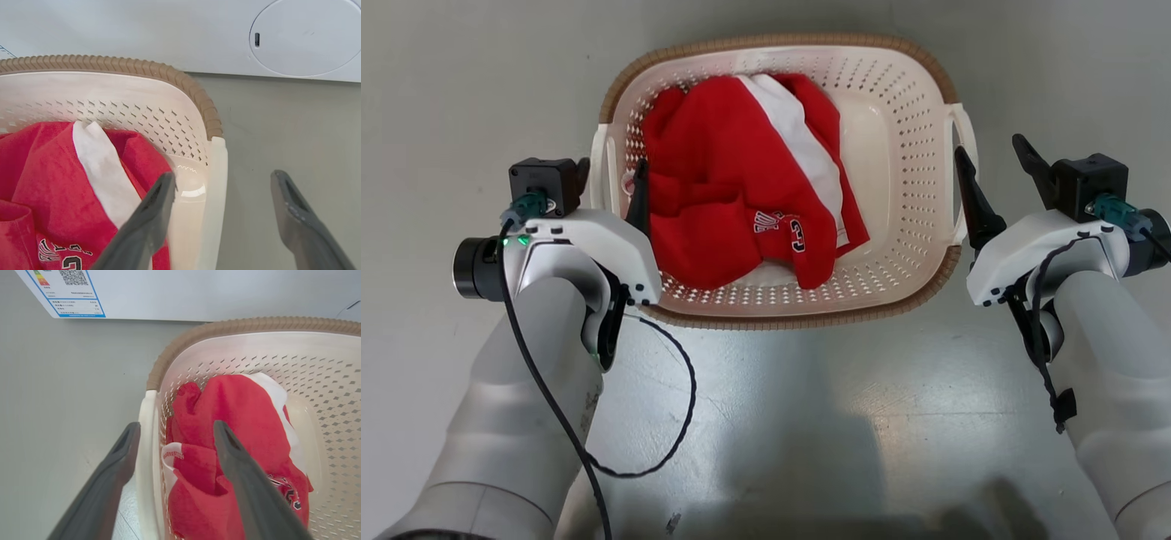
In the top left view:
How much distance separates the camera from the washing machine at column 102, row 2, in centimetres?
24.1 centimetres

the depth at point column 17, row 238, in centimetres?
21.7 centimetres

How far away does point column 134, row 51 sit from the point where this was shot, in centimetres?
30.7 centimetres

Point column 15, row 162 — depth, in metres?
0.247 metres

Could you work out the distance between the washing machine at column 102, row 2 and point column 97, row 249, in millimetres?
233 millimetres

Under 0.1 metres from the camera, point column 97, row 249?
no

